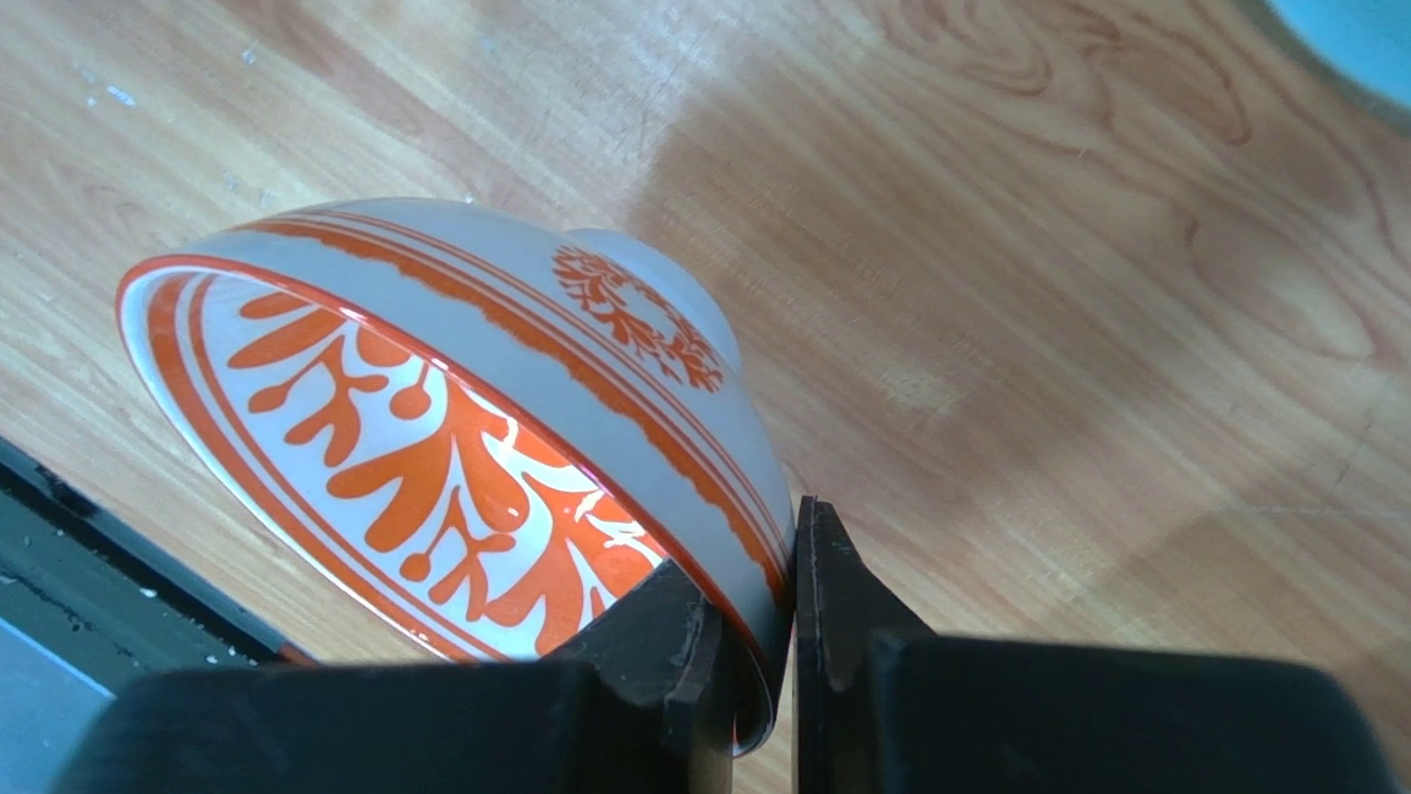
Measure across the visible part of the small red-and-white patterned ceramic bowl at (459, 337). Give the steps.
Physical span ≈ 10.0 cm
Edges: (120, 318), (792, 525)
Apparent span = √((792 − 120)² + (525 − 318)²) = 703 px
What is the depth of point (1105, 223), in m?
0.160
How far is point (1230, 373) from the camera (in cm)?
16.7
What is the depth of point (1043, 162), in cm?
15.8
